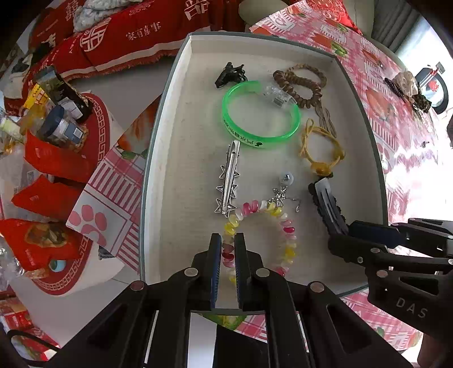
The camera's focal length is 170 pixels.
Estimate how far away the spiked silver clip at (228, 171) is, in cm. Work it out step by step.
True span ≈ 6.0 cm
Edge pixels: (224, 215), (231, 143)
Span in pixels = √((231 - 224)² + (215 - 143)²) = 72 px
Distance from the camera = focal length · true span / span in pixels = 170 · 6.0 / 72 = 14.2 cm
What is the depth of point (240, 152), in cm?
15.1
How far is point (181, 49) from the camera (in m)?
0.144
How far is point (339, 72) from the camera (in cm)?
15.9
